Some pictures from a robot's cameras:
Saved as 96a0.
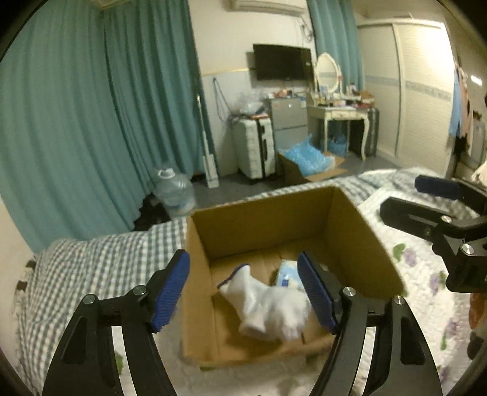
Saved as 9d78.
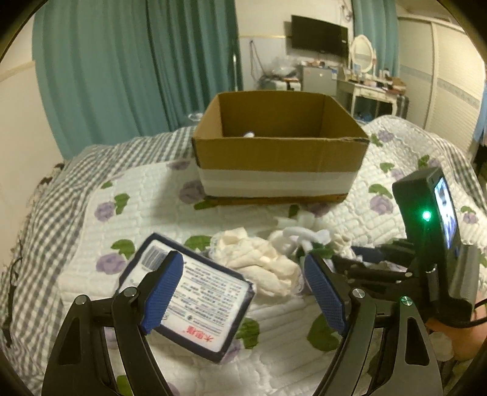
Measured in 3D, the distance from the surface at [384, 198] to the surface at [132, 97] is 5.1 feet.
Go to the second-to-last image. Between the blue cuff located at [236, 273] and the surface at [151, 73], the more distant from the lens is the surface at [151, 73].
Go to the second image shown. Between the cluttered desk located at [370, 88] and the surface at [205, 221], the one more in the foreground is the surface at [205, 221].
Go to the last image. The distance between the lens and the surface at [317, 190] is 0.8 feet.
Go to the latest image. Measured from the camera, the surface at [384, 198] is 0.8 feet away.
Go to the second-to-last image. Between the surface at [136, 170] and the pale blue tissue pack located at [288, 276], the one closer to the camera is the pale blue tissue pack located at [288, 276].
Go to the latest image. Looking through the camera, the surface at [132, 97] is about 3.5 feet away.
